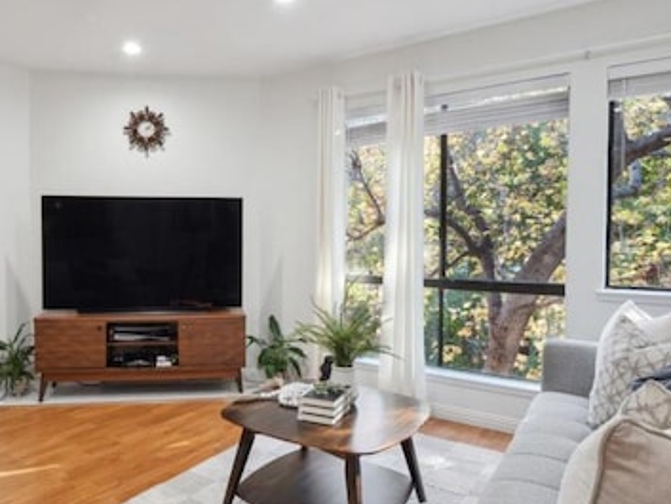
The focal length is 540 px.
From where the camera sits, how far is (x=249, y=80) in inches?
184

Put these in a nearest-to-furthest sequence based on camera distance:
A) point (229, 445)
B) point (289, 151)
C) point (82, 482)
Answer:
point (82, 482) < point (229, 445) < point (289, 151)

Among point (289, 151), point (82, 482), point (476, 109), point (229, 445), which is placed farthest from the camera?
point (289, 151)

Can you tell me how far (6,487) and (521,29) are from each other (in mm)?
3987

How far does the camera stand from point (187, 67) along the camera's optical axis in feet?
14.1

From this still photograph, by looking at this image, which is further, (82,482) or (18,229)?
(18,229)

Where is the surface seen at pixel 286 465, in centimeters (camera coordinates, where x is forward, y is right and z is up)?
(266, -25, -105)

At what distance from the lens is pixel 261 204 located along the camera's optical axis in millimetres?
4739

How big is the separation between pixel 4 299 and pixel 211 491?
270cm

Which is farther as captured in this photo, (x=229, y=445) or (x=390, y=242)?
(x=390, y=242)

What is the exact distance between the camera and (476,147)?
3972 millimetres

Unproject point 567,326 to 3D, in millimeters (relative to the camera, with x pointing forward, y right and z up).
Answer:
(3625, 1409, -461)

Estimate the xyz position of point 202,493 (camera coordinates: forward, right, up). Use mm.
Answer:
(2564, -653, -1171)

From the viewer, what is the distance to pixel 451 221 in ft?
13.4

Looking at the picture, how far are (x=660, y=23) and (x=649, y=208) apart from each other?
1026mm

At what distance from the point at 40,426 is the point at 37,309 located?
4.15 feet

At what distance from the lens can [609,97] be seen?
3.47m

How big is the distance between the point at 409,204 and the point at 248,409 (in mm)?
2046

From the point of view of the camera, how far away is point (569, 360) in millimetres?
2844

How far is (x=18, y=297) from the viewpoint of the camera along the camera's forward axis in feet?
13.7

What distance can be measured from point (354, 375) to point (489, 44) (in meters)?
2.41

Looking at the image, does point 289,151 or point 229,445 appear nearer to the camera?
point 229,445

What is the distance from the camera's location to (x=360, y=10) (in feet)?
11.0
